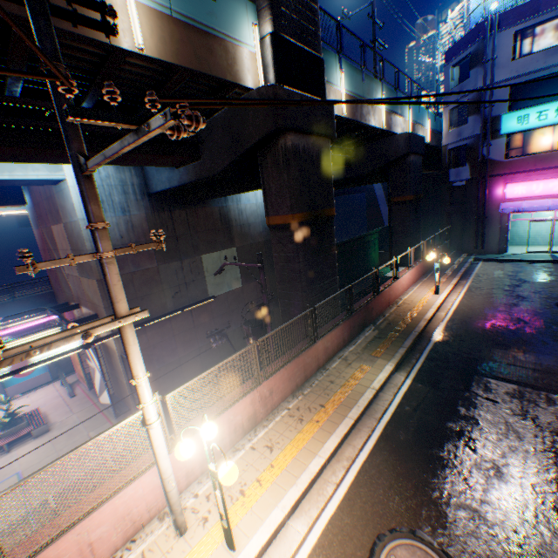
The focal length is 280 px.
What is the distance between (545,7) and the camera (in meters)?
16.7

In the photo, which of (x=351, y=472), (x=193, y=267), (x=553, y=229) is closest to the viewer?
(x=351, y=472)

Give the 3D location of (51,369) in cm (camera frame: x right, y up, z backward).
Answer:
(-1839, -728, -2250)

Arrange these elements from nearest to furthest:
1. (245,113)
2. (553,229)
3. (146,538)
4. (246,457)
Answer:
(146,538)
(246,457)
(245,113)
(553,229)

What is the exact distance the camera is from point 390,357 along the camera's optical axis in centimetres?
954

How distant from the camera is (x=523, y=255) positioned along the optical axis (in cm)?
2016

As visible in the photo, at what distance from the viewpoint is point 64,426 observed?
1723cm

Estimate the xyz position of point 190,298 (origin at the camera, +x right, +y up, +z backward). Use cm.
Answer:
(-573, -127, -1808)

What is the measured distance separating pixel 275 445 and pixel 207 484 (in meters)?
1.65

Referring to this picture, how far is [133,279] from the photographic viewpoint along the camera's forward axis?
15.4 m

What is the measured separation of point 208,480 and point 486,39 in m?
28.1

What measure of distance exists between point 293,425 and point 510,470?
4.54m

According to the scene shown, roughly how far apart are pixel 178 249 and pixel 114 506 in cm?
1412

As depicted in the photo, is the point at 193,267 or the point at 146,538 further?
the point at 193,267

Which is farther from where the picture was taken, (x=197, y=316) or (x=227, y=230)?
(x=227, y=230)

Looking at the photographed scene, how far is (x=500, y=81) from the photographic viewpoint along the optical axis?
18.8 m

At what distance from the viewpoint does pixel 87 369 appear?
22.0 metres

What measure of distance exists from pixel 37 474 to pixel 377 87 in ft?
68.0

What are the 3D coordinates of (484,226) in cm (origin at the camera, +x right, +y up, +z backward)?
(1556, 400, -2114)

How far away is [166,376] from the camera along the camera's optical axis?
17250 mm

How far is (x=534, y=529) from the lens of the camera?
4.59m

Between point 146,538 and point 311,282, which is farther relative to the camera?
point 311,282

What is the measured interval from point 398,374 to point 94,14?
39.4ft
